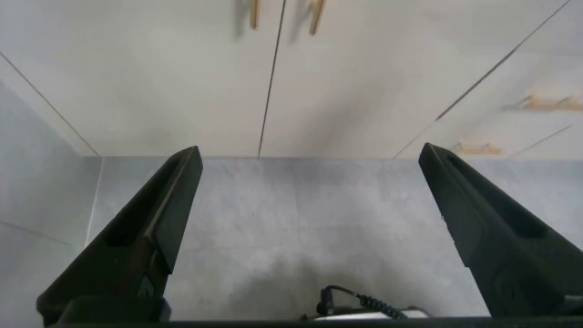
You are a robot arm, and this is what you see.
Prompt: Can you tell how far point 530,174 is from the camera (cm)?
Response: 109.6

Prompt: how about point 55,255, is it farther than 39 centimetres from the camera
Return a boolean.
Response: true

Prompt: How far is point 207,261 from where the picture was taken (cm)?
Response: 79.1

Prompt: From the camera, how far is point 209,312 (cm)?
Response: 74.4

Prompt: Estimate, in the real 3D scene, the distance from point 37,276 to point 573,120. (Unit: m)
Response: 1.321

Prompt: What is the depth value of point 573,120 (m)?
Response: 0.762

